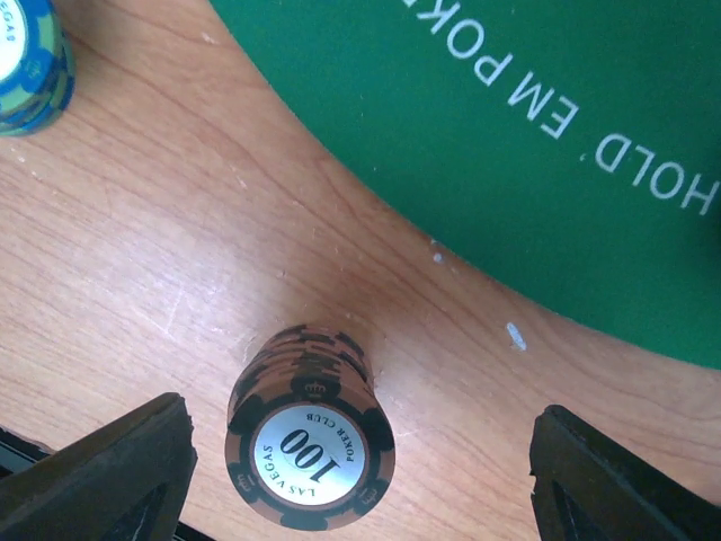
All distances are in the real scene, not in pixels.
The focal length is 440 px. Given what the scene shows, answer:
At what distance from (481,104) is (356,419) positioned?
0.092 metres

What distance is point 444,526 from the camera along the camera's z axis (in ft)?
0.492

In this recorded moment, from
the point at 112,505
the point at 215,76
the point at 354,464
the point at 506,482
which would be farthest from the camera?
the point at 506,482

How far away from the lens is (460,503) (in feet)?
0.487

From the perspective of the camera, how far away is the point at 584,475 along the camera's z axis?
0.241 feet

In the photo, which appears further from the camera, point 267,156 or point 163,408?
point 267,156

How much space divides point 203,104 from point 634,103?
124 millimetres

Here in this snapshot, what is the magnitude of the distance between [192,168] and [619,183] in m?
0.126

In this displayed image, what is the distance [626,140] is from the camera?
0.125 m

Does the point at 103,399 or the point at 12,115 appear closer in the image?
the point at 12,115

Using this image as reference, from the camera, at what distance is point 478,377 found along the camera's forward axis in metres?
0.141

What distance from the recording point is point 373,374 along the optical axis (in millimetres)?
141

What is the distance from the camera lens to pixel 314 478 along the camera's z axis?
102 mm

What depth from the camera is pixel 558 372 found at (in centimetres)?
14.0

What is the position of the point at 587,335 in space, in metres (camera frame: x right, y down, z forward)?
(0.071, 0.021, 0.138)

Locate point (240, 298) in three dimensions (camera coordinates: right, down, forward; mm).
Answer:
(-38, 9, 138)

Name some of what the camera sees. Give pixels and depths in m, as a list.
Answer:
- green mat [541,147]: 0.126 m

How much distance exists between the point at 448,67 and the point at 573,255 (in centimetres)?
6.6
